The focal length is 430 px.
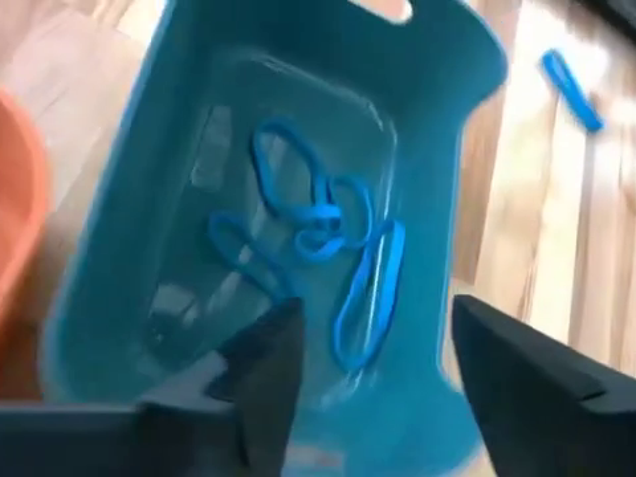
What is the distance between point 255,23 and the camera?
215 millimetres

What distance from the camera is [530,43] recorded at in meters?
0.34

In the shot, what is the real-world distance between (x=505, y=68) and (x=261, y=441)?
0.658 ft

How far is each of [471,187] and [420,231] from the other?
0.07m

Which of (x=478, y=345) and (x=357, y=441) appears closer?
(x=478, y=345)

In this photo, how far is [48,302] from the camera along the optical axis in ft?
0.58

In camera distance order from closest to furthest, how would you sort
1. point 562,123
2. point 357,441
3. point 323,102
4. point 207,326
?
1. point 357,441
2. point 207,326
3. point 323,102
4. point 562,123

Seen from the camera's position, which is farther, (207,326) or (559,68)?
(559,68)

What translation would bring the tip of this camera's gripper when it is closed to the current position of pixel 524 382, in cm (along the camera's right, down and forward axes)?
(1.8, 0.4, -3.9)

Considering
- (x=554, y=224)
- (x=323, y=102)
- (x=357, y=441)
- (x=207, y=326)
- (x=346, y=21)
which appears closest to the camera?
(x=357, y=441)

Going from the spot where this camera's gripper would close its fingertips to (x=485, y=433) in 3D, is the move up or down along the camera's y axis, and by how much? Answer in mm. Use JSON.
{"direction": "down", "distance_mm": 20}

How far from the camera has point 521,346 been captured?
73mm

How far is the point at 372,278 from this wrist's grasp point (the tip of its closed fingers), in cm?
12.5

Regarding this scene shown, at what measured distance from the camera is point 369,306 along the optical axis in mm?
228

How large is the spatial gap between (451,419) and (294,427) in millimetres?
64

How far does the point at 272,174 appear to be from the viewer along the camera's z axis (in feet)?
0.74

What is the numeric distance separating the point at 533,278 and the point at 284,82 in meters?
0.21

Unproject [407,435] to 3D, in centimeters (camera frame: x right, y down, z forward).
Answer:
(3.6, 8.0, 17.0)

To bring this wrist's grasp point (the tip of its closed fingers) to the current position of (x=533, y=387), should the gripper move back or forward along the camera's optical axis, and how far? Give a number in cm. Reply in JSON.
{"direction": "back", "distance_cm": 4.1}

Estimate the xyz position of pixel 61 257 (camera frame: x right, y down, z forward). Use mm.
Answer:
(-106, 8, 183)

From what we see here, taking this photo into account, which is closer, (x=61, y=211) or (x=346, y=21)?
(x=61, y=211)

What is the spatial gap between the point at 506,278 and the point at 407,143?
111 millimetres

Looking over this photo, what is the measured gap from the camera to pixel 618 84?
385 millimetres

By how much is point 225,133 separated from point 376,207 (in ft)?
0.30

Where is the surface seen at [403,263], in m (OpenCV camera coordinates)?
(0.048, 0.014, 0.236)

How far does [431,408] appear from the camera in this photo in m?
0.18

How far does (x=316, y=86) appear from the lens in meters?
0.25
